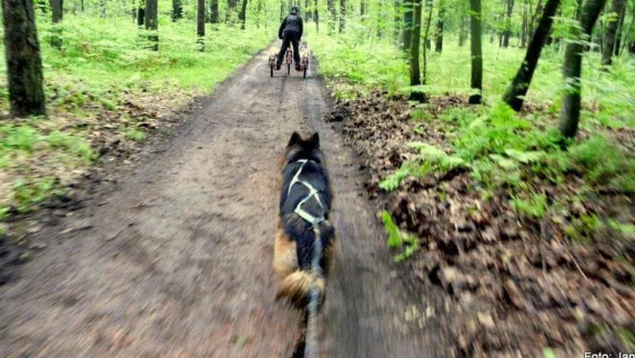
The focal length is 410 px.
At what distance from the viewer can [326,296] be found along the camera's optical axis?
3520mm

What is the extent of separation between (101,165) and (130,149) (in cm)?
79

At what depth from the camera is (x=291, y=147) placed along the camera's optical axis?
5.25 meters

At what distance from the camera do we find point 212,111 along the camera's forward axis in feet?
32.8

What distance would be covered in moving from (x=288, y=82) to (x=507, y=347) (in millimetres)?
12654

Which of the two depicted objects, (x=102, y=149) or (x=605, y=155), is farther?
(x=102, y=149)

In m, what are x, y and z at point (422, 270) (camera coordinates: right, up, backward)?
(0.99, -0.87, -3.83)

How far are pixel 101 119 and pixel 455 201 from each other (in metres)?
6.90

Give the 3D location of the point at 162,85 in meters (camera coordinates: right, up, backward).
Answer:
(-4.57, 2.77, -12.25)

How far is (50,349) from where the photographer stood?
9.19 feet

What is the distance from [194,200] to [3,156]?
2.87 m

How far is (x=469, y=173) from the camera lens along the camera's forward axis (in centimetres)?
536

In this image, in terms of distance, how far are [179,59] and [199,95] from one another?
6500mm

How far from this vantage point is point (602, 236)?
3.60 m

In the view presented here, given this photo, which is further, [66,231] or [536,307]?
[66,231]

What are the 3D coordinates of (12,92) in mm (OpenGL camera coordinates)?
(-5133, 1449, -7047)

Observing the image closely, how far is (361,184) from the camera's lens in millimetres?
5981

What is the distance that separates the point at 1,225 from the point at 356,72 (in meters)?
11.0

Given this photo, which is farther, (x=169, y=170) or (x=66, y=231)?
(x=169, y=170)

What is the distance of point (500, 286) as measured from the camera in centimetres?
338

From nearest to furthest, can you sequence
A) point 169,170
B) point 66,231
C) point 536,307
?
point 536,307, point 66,231, point 169,170

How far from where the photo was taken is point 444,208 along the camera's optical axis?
187 inches

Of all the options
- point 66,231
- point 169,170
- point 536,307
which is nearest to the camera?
point 536,307
